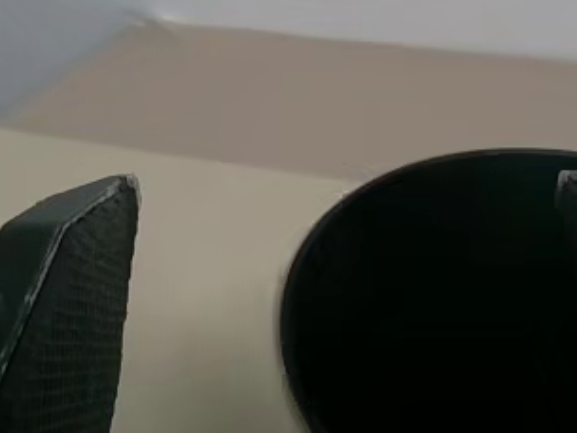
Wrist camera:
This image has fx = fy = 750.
Tell me how far into the scene point 97,280 sits, measured from the camera. Answer in cm.
8.5 centimeters.

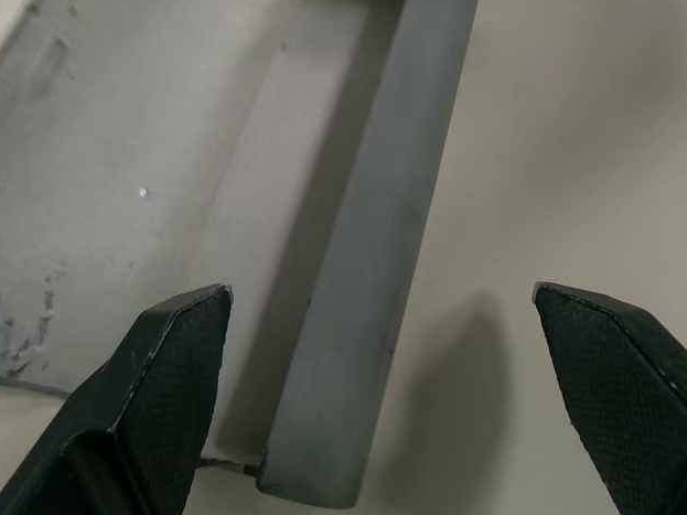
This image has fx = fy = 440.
Tell me how far into the scene point 299,39 sits, measured from the camera. Answer in cm.
15.4 centimeters.

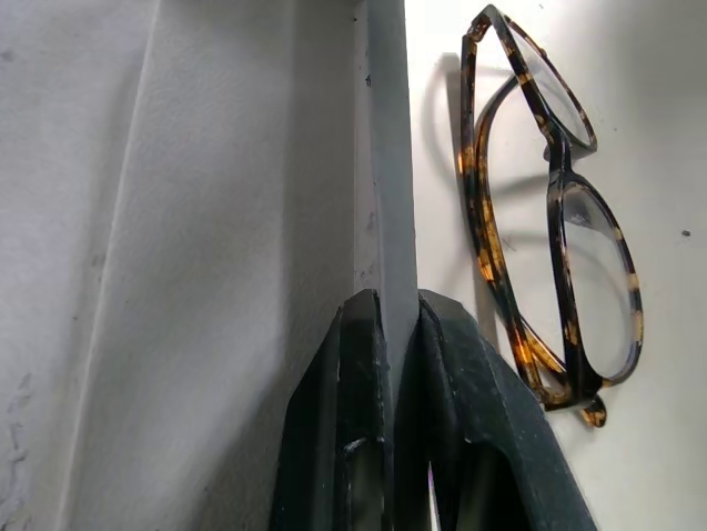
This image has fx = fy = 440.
Tell me how far into the scene point 89,66 sits, measured from the camera. Answer in cm.
12.4 centimeters.

